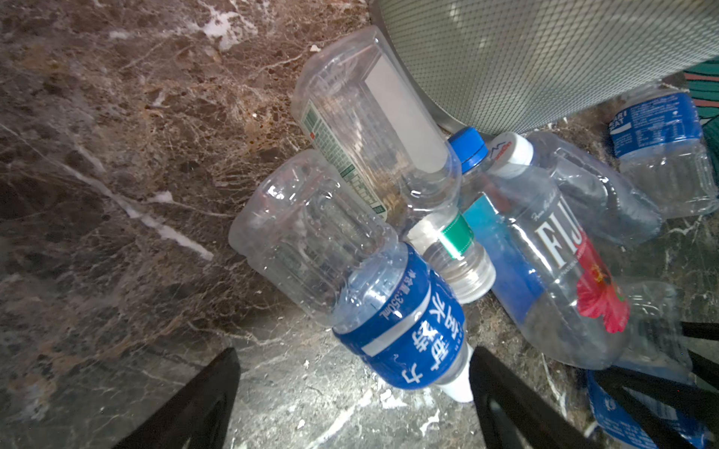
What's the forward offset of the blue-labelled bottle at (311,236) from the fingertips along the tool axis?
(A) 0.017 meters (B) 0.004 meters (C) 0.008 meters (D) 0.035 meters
D
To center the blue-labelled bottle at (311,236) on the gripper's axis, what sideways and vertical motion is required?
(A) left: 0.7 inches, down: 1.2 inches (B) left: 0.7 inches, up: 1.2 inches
B
